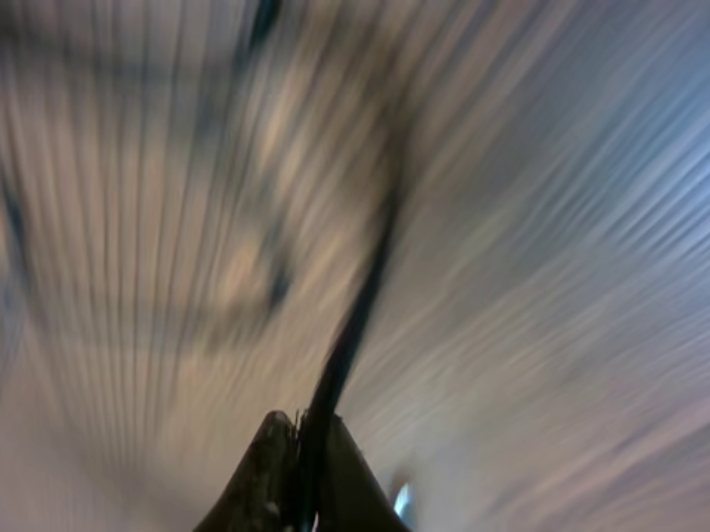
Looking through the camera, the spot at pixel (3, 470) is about 43.4 cm away.
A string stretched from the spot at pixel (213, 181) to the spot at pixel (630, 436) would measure 17.7 cm.
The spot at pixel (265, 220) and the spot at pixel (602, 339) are 11.5 cm apart.
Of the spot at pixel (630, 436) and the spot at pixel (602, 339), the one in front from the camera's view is the spot at pixel (602, 339).
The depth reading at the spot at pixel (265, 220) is 16.0 cm.
